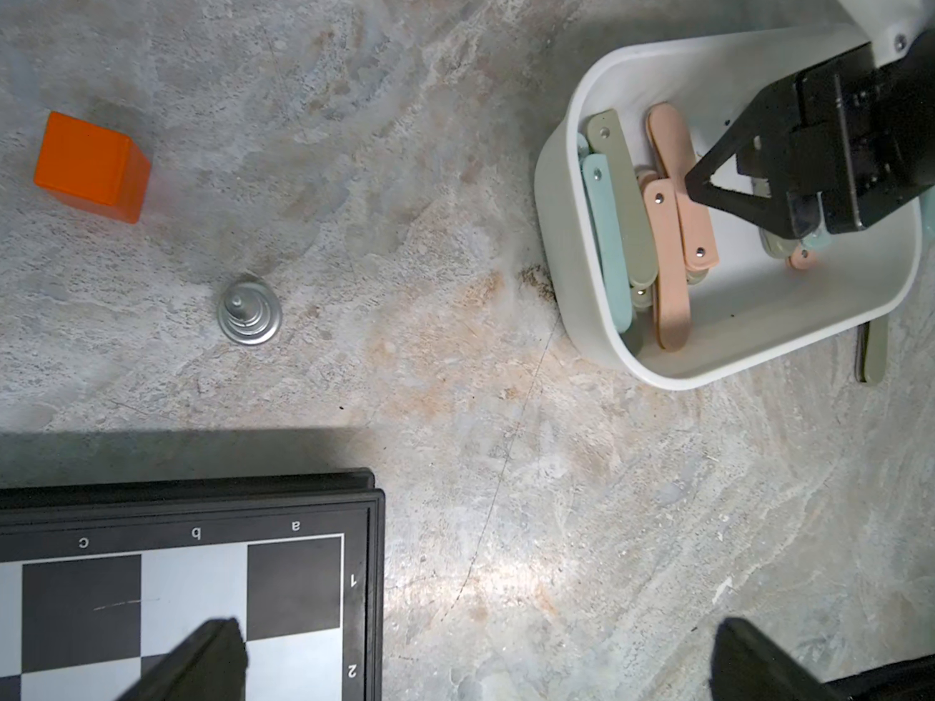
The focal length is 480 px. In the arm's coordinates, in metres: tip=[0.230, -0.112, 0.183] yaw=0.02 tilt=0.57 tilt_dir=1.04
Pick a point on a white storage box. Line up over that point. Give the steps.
White storage box: at (763, 308)
Spot straight below the gripper: (372, 472)
Error right in the picture ≈ 0.273 m
Error up in the picture ≈ 0.091 m
Picture right, in the arm's axes = (cos(yaw), sin(yaw)) = (cos(0.02), sin(0.02)) = (1.000, 0.020)
Picture up, in the arm's axes = (-sin(yaw), cos(yaw)) = (-0.020, 1.000)
Move = error right × picture right + error up × picture up = 0.273 × (1.000, 0.020) + 0.091 × (-0.020, 1.000) = (0.271, 0.096) m
New position = tip + move = (0.230, -0.112) + (0.271, 0.096) = (0.501, -0.016) m
Length of the move = √(0.271² + 0.096²) = 0.288 m
Lined up before moving (within 0.02 m)? 0.288 ≥ 0.02, so no
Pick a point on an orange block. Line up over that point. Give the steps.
Orange block: at (91, 161)
Spot straight below the gripper: (372, 472)
Error right in the picture ≈ -0.114 m
Error up in the picture ≈ 0.130 m
Picture right, in the arm's axes = (cos(yaw), sin(yaw)) = (cos(0.02), sin(0.02)) = (1.000, 0.020)
Picture up, in the arm's axes = (-sin(yaw), cos(yaw)) = (-0.020, 1.000)
Move = error right × picture right + error up × picture up = -0.114 × (1.000, 0.020) + 0.130 × (-0.020, 1.000) = (-0.117, 0.128) m
New position = tip + move = (0.230, -0.112) + (-0.117, 0.128) = (0.113, 0.016) m
Length of the move = √((-0.117)² + 0.128²) = 0.173 m
Lined up before moving (within 0.02 m)? 0.173 ≥ 0.02, so no
